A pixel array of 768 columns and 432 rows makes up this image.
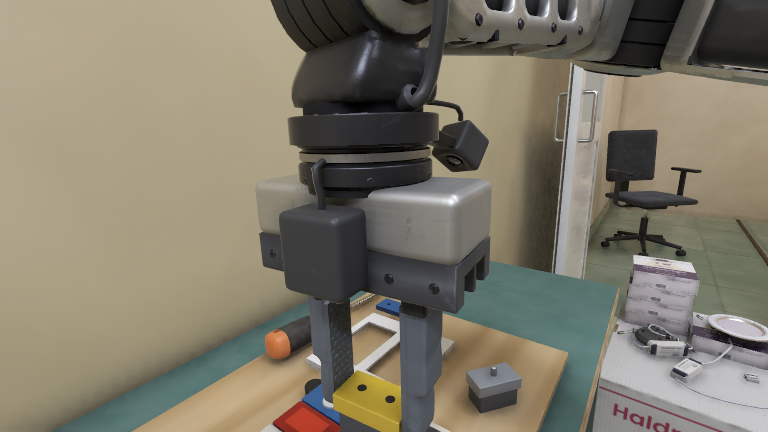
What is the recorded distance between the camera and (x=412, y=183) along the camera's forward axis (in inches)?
6.05

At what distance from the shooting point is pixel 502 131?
1205 millimetres

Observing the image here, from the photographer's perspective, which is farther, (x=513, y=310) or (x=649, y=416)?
(x=649, y=416)

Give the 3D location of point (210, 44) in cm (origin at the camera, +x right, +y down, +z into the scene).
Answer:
(-19.9, -19.6, 41.4)

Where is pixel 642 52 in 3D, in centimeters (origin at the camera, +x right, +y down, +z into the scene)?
(20.9, -13.2, 29.2)

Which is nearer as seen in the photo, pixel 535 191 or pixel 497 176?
pixel 497 176

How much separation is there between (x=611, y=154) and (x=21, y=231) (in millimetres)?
3610

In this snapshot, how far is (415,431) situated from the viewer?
0.183 meters

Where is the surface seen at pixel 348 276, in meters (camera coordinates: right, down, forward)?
(-0.014, 0.024, 0.144)

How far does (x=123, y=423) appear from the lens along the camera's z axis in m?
0.345

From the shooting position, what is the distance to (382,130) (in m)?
0.139

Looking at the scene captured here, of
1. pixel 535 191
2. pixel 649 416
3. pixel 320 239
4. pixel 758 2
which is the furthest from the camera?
pixel 535 191

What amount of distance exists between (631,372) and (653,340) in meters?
0.122

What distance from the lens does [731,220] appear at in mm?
3819

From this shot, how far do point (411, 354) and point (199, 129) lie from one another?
1.216 ft

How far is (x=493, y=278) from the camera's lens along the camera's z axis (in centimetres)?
64.3

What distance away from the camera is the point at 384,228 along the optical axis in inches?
5.85

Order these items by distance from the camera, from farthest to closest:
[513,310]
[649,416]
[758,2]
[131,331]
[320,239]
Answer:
[649,416]
[513,310]
[131,331]
[758,2]
[320,239]

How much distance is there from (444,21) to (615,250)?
350.5cm

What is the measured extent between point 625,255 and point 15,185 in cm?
347.7

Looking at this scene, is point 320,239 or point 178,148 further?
point 178,148

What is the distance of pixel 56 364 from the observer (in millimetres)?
338

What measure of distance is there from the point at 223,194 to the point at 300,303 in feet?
0.716
